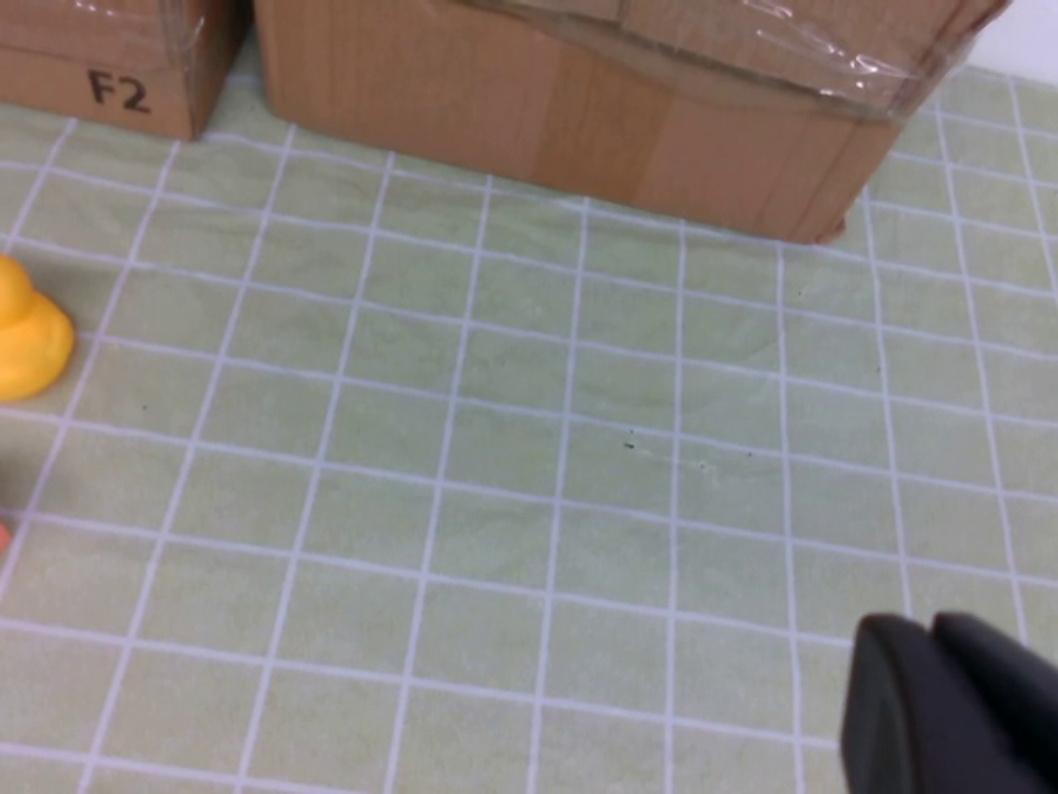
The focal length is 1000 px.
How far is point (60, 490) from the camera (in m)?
0.384
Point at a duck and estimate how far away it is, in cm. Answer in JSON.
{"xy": [38, 334], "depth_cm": 39.2}
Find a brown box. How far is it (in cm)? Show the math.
Pixel: (625, 106)
Edge pixels: (295, 121), (901, 121)
Span in pixels = 901 - 295 = 606 px
True span ~ 27.7 cm
Depth = focal length * true span / span in pixels = 1000 * 27.7 / 606 = 45.7 cm
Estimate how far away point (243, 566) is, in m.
0.380
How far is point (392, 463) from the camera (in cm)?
41.1
